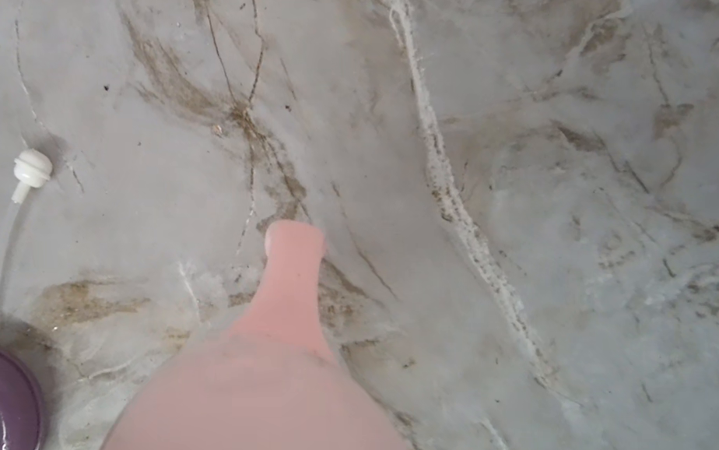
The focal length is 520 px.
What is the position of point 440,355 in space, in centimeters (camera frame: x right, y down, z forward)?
(3.4, 5.8, 27.0)

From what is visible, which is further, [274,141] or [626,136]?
[626,136]

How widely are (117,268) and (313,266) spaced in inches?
5.50

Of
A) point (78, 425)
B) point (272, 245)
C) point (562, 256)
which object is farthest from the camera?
point (562, 256)

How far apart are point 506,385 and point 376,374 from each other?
0.060 meters

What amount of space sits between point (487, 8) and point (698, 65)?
0.102 m

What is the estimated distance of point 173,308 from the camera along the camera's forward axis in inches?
9.84

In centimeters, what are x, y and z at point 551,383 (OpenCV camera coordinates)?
(8.3, 6.8, 27.7)

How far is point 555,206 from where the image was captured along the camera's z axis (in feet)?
0.940

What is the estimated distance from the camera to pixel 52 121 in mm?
249

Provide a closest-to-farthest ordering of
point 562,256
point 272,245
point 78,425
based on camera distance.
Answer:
point 272,245 < point 78,425 < point 562,256

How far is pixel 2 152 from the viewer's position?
24.2 cm

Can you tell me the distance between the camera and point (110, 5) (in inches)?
10.27

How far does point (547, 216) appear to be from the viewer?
0.936ft

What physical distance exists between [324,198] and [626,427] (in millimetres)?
167

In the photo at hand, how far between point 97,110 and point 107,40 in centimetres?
3.8

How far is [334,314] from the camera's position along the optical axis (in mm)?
263

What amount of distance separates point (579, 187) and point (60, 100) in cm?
26.7

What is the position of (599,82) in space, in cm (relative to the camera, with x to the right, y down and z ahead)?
(11.2, -6.6, 29.7)

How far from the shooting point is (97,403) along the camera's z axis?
23.9 centimetres

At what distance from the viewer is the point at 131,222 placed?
9.87 inches

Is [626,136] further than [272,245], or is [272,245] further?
[626,136]

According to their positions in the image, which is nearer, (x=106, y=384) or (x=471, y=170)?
(x=106, y=384)
